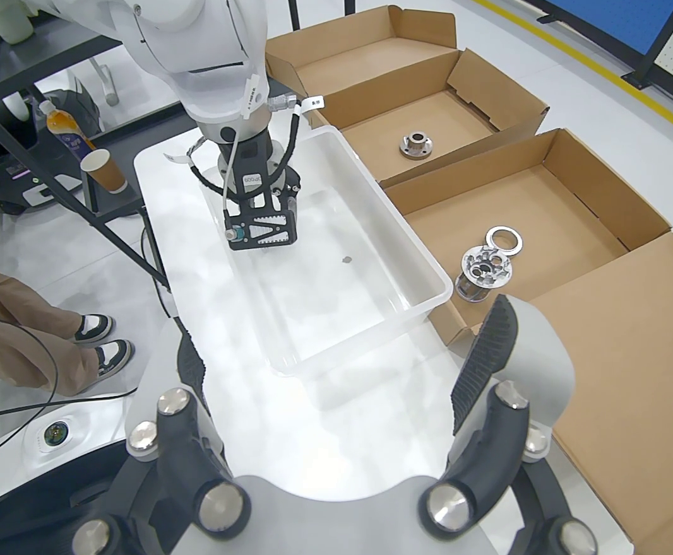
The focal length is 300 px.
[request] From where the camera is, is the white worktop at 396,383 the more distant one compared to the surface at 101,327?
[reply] No
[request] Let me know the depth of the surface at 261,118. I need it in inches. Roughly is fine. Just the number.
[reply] 11
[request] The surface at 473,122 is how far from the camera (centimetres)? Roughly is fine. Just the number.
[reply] 56
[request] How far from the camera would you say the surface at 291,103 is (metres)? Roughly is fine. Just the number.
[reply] 0.30
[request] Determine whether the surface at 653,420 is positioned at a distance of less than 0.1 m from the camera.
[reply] No
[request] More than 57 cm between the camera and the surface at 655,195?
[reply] Yes
